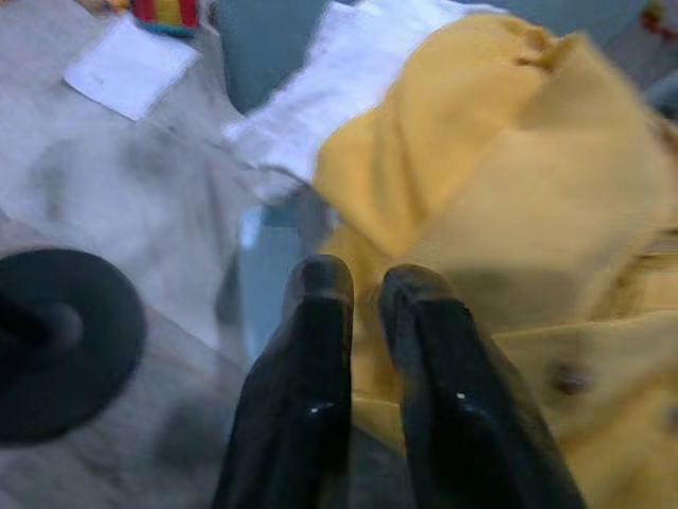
Input: Estimate the camera's range to point (160, 117). Answer in centimeters. Leave out the unit.
Output: 89.6
Input: Estimate the camera's range to point (529, 415). Answer in centimeters. Leave out the unit.
Output: 6.0
Input: Estimate the camera's range to point (130, 156). Answer in centimeters. Leave out the unit.
Output: 85.1
